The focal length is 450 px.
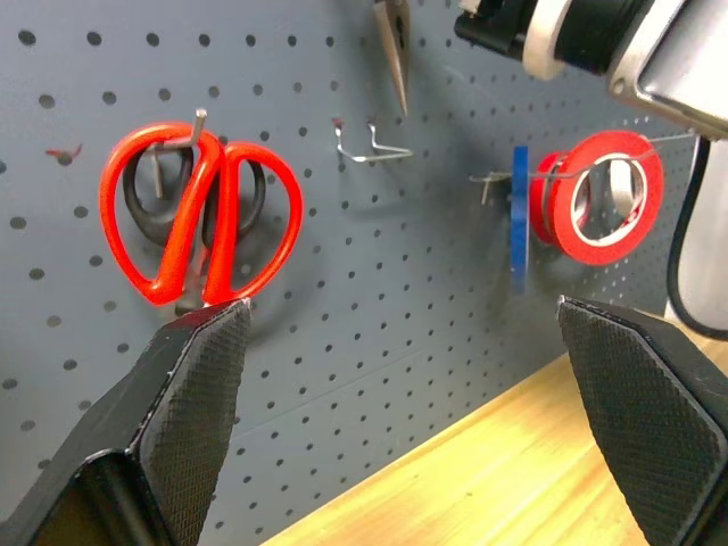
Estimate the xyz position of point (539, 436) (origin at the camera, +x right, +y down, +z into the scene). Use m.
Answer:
(0.156, 0.144, 0.396)

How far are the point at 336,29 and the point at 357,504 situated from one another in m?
0.334

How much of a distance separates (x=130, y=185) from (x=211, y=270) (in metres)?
0.051

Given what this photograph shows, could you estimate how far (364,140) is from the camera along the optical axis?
0.287 m

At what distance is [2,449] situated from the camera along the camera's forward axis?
0.742 ft

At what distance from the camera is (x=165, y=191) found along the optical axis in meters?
0.218

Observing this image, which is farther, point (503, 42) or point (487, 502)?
point (487, 502)

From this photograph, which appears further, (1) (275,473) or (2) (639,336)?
(1) (275,473)

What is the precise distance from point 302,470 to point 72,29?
1.010ft

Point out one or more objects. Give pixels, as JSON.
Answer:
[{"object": "bare bent wire hook", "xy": [371, 142]}]

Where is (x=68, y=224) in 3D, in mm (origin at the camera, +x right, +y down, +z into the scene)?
(-143, -24, 214)

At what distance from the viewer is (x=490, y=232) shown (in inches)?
15.06

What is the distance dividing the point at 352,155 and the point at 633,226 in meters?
0.273

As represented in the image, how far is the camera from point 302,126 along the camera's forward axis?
0.263 metres

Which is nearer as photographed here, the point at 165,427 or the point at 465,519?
the point at 165,427

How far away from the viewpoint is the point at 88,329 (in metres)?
0.232

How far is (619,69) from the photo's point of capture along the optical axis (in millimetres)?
170

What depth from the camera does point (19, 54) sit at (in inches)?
7.45
